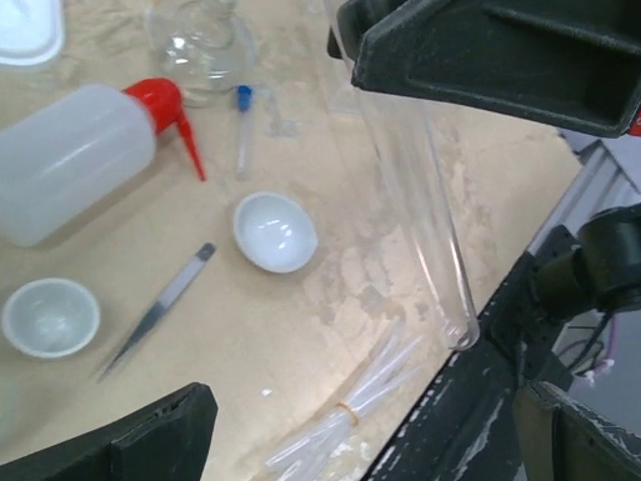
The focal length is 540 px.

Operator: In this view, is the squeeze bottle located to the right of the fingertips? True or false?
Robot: False
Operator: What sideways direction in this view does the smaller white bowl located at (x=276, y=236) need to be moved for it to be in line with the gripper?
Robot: Right
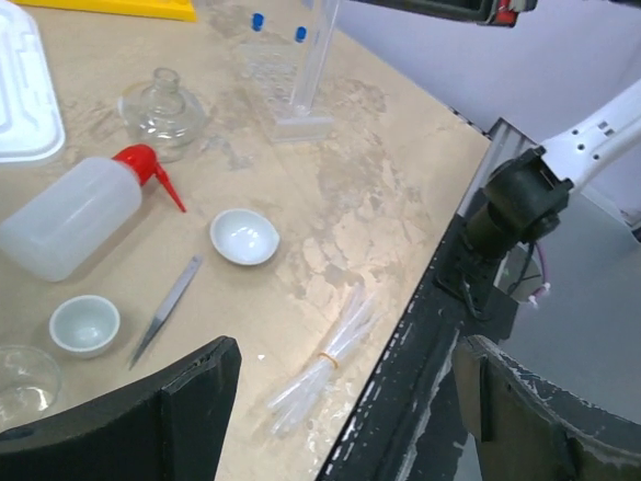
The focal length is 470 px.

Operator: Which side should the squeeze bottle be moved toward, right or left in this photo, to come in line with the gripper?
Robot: Right
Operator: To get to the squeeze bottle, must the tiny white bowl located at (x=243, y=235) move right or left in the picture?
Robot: Left
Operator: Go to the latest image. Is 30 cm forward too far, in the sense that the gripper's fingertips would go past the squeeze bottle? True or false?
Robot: True
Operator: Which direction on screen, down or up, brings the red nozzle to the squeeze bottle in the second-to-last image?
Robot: Down
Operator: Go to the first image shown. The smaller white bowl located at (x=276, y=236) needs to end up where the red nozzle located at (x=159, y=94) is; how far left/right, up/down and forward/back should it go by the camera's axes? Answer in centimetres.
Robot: Left: 6.8 cm, then up: 9.0 cm, then back: 5.1 cm
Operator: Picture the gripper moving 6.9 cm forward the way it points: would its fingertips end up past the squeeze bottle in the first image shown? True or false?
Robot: False
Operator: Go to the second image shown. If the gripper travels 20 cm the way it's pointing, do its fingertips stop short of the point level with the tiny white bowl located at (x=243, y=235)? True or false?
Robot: True
